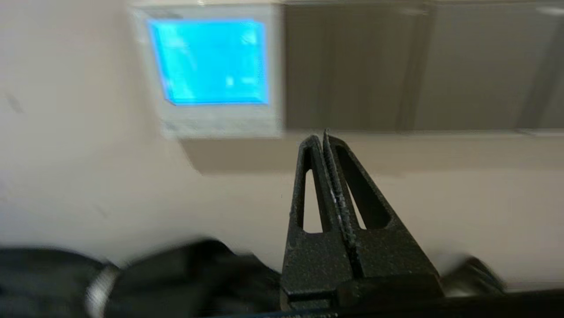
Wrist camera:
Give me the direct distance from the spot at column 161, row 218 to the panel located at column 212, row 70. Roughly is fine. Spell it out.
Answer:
sixteen centimetres
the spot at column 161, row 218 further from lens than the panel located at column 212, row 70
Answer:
yes
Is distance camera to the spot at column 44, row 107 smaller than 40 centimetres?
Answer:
yes
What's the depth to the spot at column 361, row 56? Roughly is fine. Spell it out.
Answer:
seventeen centimetres
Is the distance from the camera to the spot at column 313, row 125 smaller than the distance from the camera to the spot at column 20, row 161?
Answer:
yes
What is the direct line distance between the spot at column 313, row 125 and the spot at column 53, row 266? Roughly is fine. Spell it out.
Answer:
twenty-seven centimetres
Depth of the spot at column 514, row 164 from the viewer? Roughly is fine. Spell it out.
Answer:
twenty-three centimetres
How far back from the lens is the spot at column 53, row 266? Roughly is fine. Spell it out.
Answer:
twenty-five centimetres
